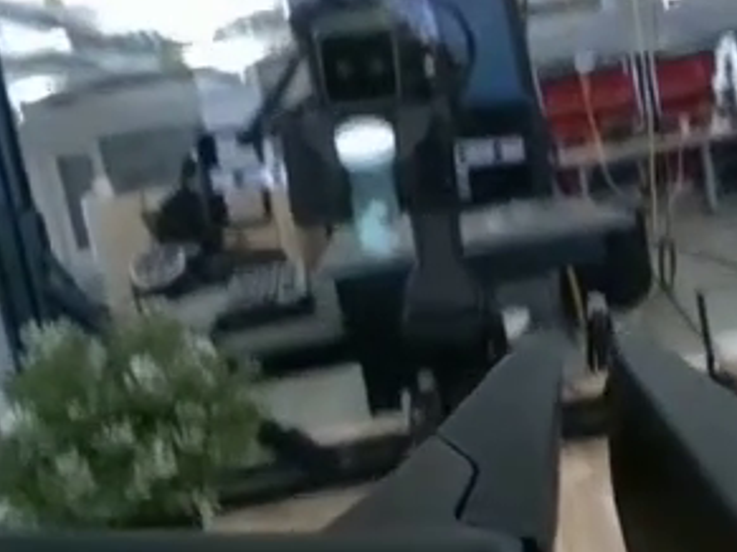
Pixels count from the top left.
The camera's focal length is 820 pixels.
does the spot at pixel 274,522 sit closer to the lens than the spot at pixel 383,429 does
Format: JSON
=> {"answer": true}
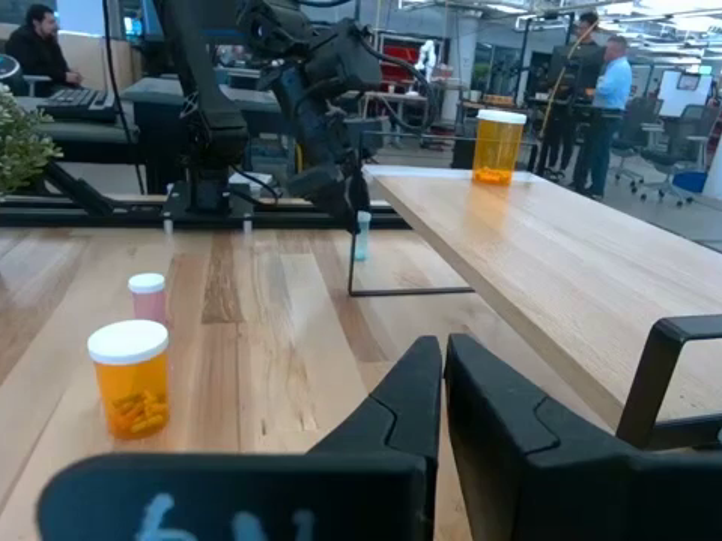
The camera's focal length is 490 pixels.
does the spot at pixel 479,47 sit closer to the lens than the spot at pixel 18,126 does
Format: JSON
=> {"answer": false}
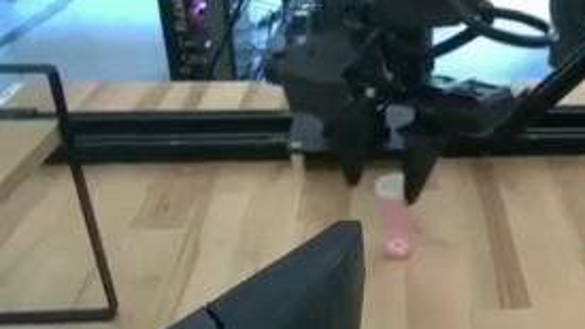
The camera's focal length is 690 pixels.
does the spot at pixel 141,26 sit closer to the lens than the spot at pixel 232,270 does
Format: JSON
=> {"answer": false}
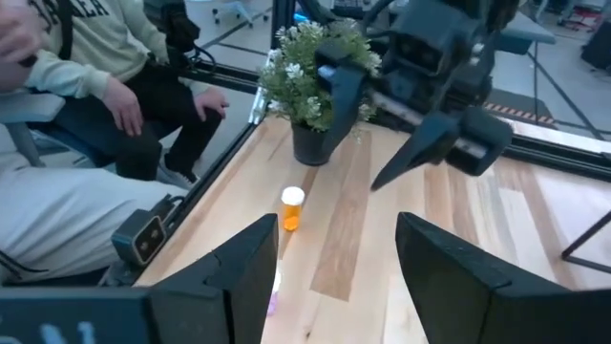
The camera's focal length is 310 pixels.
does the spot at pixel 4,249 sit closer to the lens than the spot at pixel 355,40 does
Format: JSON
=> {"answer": false}
